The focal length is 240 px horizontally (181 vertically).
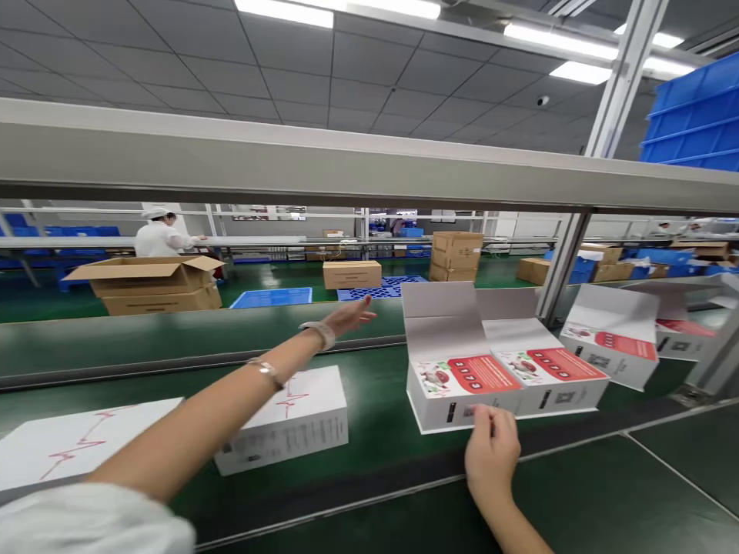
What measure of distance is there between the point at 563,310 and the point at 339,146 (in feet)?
2.807

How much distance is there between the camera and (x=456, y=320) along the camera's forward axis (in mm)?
471

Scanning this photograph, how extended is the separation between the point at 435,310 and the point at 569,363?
0.277 meters

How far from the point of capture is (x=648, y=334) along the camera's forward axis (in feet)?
1.660

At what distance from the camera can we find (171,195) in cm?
24.2

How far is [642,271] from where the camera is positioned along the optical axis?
411.2 cm

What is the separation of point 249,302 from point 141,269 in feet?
3.329

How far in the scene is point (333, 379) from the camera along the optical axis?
1.266ft

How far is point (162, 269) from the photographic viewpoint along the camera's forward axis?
187.5 centimetres

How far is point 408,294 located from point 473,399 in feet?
0.811

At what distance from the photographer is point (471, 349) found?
45.8 centimetres

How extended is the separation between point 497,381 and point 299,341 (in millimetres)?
326

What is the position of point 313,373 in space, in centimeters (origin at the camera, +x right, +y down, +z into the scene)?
(-9.0, 21.0, 40.3)

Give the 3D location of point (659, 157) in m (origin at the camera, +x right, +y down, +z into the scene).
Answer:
(0.526, -0.286, 0.386)

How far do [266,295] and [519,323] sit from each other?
57.35 inches

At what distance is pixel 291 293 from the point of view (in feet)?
5.324

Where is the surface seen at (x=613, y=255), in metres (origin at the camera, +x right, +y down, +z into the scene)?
(3.867, -0.454, 3.471)

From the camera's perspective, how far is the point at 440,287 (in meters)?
0.480
